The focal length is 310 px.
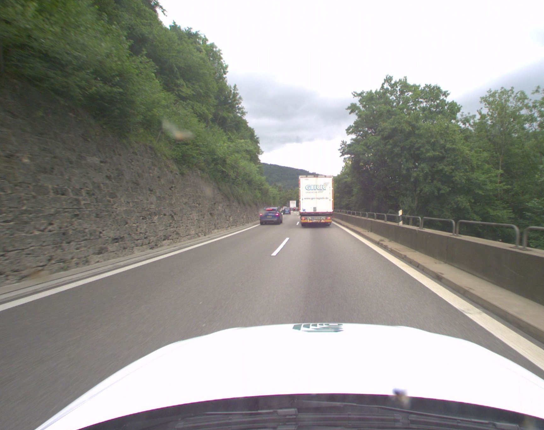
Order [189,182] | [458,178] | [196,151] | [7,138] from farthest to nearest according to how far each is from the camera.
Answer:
[458,178] > [196,151] > [189,182] > [7,138]

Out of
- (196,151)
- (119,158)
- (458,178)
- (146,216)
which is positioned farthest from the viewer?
(458,178)

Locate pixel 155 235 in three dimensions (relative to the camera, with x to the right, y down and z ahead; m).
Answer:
(-4.35, 0.75, 12.53)

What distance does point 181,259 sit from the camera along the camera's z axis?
10.1 m

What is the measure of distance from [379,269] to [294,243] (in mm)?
6403

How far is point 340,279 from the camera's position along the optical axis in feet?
21.0

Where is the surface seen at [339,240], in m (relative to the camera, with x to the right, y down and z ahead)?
(3.17, 1.17, 13.89)

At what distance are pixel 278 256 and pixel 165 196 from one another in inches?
262

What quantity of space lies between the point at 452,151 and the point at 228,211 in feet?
57.6

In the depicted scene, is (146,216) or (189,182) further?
(189,182)

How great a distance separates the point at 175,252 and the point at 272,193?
156 feet

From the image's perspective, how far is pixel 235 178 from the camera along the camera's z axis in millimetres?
29280

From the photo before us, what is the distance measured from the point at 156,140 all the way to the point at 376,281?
12.7 m

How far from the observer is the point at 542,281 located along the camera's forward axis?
13.0 feet

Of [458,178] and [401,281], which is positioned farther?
[458,178]

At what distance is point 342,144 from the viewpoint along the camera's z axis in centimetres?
4612

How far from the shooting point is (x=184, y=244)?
556 inches

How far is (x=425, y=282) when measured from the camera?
5.82 meters

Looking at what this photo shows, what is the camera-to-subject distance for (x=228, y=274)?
24.1ft

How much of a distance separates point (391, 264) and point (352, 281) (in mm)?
2169

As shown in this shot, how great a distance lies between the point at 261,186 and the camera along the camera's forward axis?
43038mm

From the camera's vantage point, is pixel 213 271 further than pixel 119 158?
No

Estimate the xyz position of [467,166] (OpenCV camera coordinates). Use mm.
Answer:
(15379, -3749, 22047)
